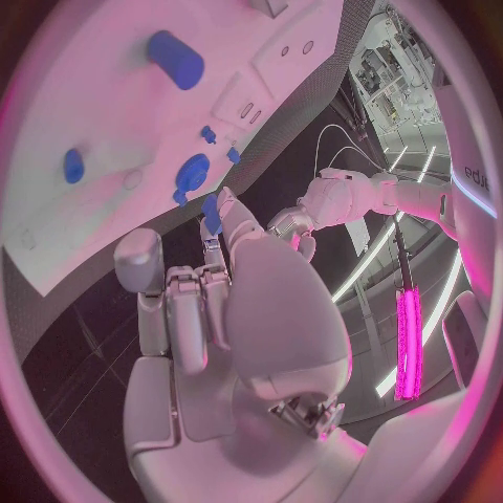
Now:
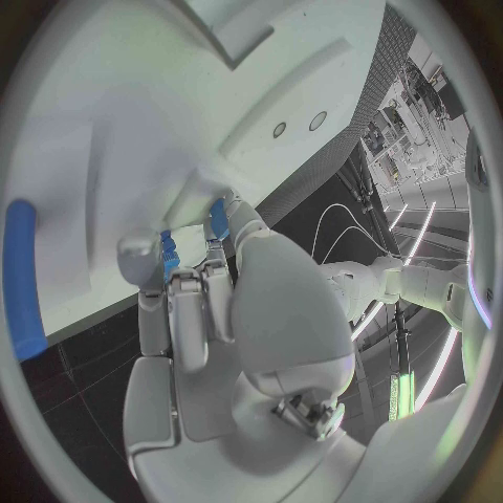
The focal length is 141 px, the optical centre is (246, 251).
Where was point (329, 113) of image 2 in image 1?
[315, 42]
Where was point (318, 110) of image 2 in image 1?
[307, 40]
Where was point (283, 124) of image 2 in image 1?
[287, 47]
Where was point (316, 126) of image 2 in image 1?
[307, 51]
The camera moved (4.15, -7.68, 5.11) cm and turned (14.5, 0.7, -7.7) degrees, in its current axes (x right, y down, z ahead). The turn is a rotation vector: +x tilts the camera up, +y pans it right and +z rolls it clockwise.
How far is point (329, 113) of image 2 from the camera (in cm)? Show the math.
Match in image 1: (315, 42)
Lens distortion: too large to triangulate
Estimated depth ≈ 9.9 cm
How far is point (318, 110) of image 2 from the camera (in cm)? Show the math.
Match in image 1: (307, 40)
Lens distortion: too large to triangulate
Estimated depth ≈ 8.8 cm
